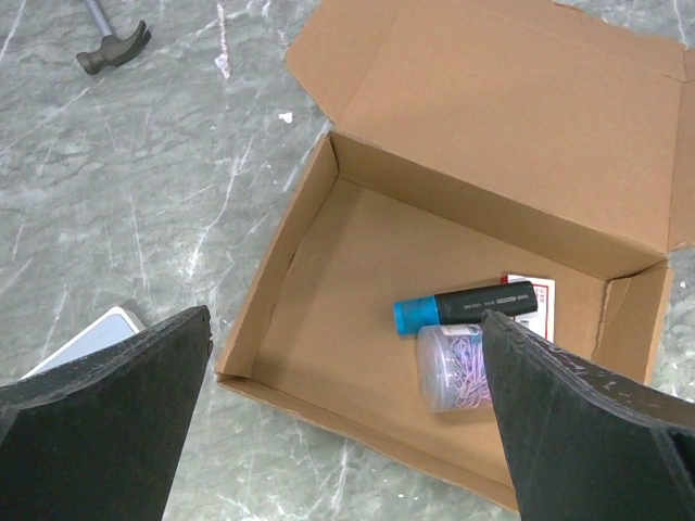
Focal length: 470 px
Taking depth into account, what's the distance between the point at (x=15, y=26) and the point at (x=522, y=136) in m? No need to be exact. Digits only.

0.45

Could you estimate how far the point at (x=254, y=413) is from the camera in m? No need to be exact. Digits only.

0.34

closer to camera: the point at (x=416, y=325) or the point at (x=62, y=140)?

point at (x=416, y=325)

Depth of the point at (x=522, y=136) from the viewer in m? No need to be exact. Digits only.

0.35

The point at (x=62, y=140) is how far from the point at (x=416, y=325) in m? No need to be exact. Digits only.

0.33

